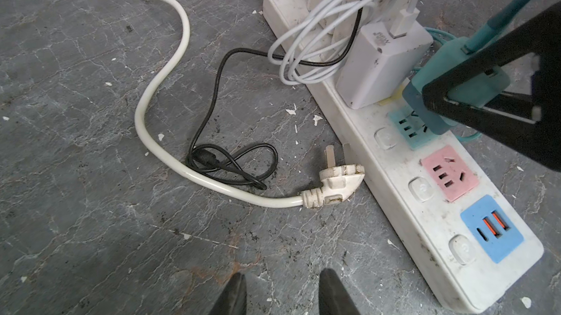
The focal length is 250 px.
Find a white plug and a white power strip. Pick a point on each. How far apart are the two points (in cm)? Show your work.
White plug: pixel (341, 179), depth ≈ 17.7 cm
White power strip: pixel (467, 280), depth ≈ 15.5 cm
Gap in the image plane ≈ 9.5 cm
Depth gap = 17.7 - 15.5 = 2.2 cm
Total distance = √(gap in the image plane² + depth gap²) = √(9.5² + 2.2²) = 9.8 cm
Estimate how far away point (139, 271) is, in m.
0.16
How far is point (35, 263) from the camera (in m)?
0.15
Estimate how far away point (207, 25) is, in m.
0.26
